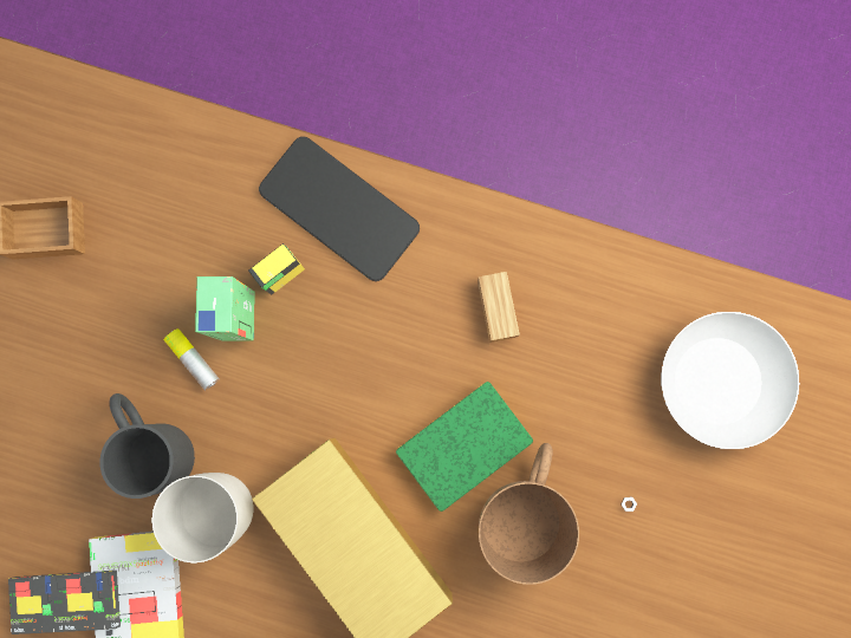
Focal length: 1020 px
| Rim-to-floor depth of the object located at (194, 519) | 8.9 cm |
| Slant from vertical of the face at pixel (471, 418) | 90 degrees |
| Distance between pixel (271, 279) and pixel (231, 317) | 7.1 cm |
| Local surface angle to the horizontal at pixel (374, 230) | 0 degrees |
